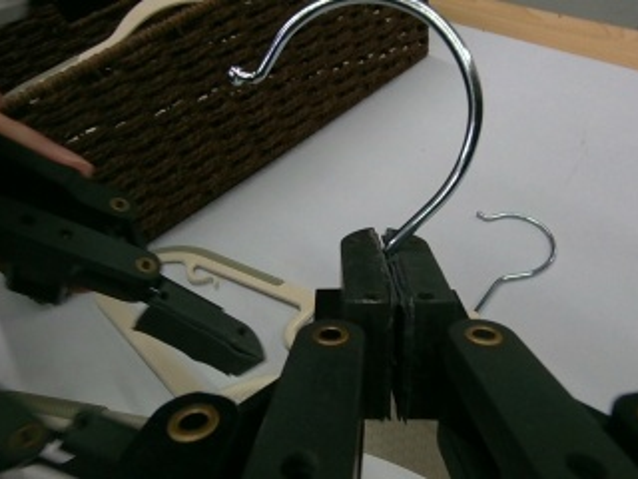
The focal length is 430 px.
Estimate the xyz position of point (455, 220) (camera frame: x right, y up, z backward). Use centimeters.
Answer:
(8.6, 1.2, -26.9)

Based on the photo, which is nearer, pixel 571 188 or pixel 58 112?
pixel 58 112

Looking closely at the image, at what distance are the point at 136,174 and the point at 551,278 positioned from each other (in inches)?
10.06

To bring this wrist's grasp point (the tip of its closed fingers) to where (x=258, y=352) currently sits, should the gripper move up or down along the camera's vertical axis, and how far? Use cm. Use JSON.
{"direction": "down", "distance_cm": 3.1}

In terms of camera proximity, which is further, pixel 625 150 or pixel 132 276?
pixel 625 150

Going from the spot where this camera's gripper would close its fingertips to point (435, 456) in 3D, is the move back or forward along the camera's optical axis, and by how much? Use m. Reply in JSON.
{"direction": "forward", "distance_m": 0.076}

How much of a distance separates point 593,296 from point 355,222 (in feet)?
0.469

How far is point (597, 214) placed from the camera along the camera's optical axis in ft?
0.815

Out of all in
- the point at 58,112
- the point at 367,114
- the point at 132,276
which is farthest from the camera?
the point at 367,114

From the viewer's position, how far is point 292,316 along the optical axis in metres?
0.252

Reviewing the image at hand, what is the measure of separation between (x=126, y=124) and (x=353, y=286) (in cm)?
23.0

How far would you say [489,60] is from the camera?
369mm

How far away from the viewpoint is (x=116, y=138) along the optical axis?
0.264m

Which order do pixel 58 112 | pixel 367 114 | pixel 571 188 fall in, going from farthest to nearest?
1. pixel 367 114
2. pixel 571 188
3. pixel 58 112

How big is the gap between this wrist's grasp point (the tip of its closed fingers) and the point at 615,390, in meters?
0.155

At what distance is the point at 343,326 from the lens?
0.074 metres

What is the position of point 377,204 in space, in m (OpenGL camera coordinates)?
(0.040, 0.024, -0.292)

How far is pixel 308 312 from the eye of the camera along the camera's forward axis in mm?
246

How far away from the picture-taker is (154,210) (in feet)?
0.986

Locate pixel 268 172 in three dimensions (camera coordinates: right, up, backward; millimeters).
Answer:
(-39, 52, -339)

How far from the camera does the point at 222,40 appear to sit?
0.271 metres

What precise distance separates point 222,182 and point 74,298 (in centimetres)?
12.6

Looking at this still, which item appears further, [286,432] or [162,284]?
[162,284]

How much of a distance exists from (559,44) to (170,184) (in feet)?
1.205

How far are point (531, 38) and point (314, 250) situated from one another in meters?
0.313

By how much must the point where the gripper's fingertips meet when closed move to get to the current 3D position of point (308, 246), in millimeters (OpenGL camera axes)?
(-22, 2, -171)

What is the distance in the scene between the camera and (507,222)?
0.850ft
